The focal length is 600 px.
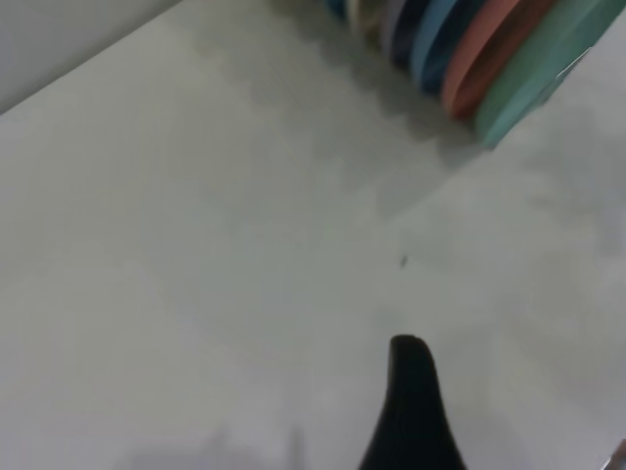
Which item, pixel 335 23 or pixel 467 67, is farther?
pixel 335 23

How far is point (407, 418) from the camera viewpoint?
9.4 cm

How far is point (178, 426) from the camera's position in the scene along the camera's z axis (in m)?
0.460

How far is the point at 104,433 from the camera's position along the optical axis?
1.478 ft

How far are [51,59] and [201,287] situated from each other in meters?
0.263

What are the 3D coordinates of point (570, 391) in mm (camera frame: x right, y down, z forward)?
(212, 126, 511)

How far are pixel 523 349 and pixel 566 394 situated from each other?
1.96 inches

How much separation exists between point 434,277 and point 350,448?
0.533ft

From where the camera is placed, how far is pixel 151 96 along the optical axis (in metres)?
0.548

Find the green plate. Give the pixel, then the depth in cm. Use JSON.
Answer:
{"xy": [537, 73], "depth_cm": 45.3}

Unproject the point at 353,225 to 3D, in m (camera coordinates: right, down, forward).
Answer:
(0.030, -0.015, 0.536)

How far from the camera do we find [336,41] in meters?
0.600

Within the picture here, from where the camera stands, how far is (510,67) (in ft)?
1.511

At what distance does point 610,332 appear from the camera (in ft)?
1.746

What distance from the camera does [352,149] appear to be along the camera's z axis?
56.2cm

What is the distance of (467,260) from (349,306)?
117mm

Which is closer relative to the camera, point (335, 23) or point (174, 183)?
point (174, 183)

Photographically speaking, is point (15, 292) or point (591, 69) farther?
point (591, 69)
